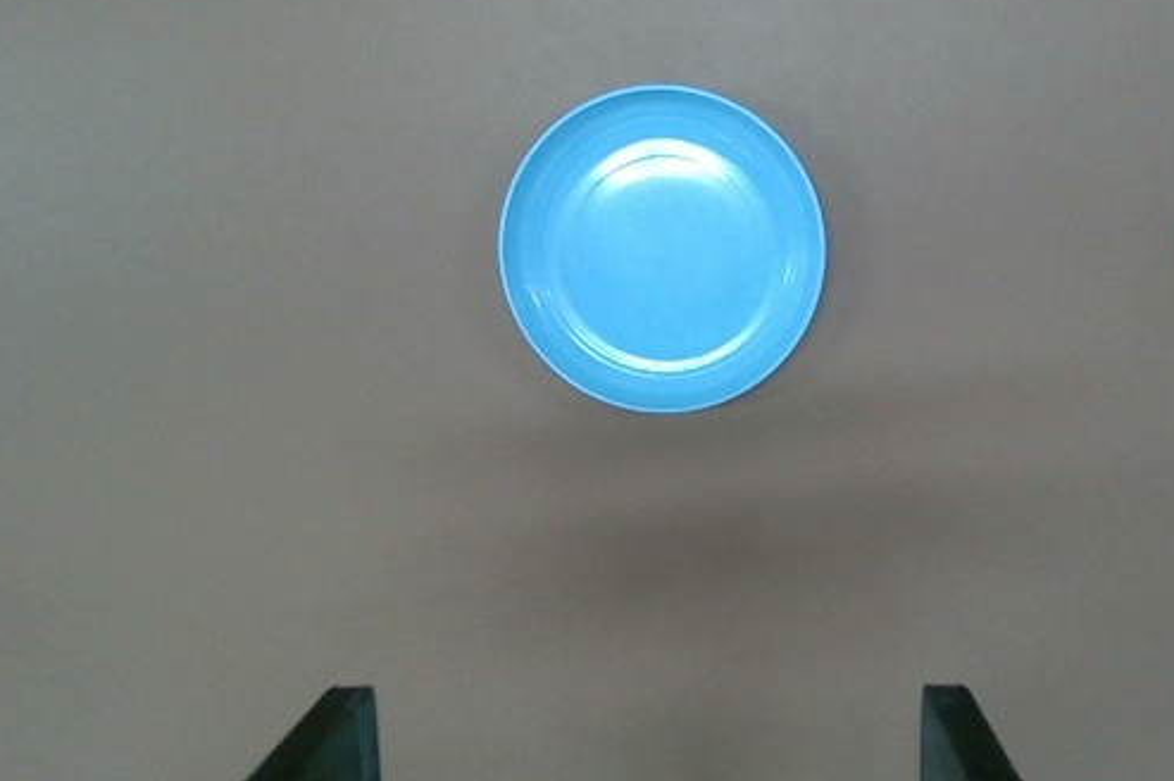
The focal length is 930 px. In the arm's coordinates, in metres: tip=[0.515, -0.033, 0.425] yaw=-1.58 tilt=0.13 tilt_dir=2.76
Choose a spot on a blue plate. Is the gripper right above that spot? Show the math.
Blue plate: pixel (663, 225)
Where the gripper would land: (724, 313)
Gap right in the image ≈ -0.038 m
Gap up in the image ≈ 0.056 m
Image right, in the arm's axes = (cos(yaw), sin(yaw)) = (cos(-1.58), sin(-1.58)) = (-0.009, -1.000)
Image up, in the arm's axes = (-sin(yaw), cos(yaw)) = (1.000, -0.009)
Move = gap right · image right + gap up · image up = -0.038 · (-0.009, -1.000) + 0.056 · (1.000, -0.009) = (0.056, 0.037) m
New position = tip + move = (0.515, -0.033) + (0.056, 0.037) = (0.571, 0.004) m
Length of the move = √(0.056² + 0.037²) = 0.067 m
Lined up (within 0.02 m)? 0.067 ≥ 0.02, so no
